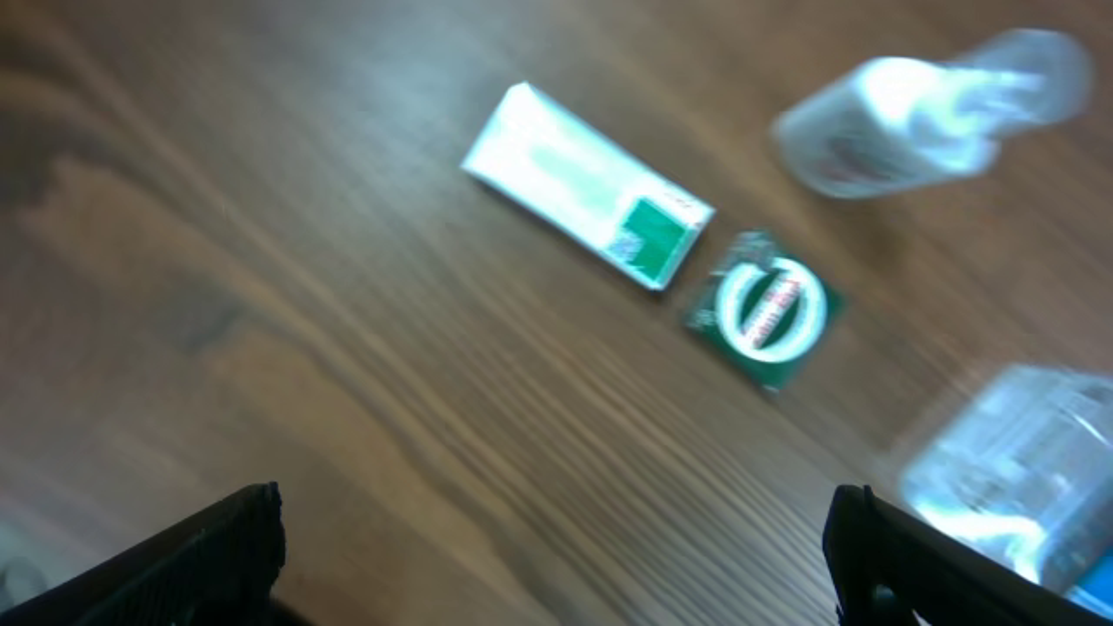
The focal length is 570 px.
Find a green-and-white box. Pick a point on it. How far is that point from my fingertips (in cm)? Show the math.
Where the fingertips would meet: at (551, 513), depth ≈ 9.5 cm
Green-and-white box: at (543, 157), depth ≈ 28.8 cm
Forward = object depth - fingertip depth = 28.8 - 9.5 = 19.3 cm
Right of the fingertips ≈ -0.6 cm
Down from the fingertips ≈ -11.4 cm
Straight-line distance = √(forward² + right² + down²) = √(19.3² + (-0.6)² + (-11.4)²) = 22.4 cm
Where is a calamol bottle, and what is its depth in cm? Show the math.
Position in the image: (901, 129)
Opposite edges: (924, 61), (949, 180)
Size in the image = √((949 - 924)² + (180 - 61)²) = 122 px
True size ≈ 5.0 cm
Depth = focal length · true size / size in the image = 570 · 5.0 / 122 = 23.4 cm
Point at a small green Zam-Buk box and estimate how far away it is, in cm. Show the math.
Position in the image: (762, 313)
Opposite edges: (726, 355), (800, 263)
Size in the image = √((800 - 726)² + (355 - 263)²) = 118 px
True size ≈ 6.3 cm
Depth = focal length · true size / size in the image = 570 · 6.3 / 118 = 30.4 cm
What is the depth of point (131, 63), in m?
0.302
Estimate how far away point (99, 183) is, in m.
0.305
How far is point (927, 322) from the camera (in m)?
0.329
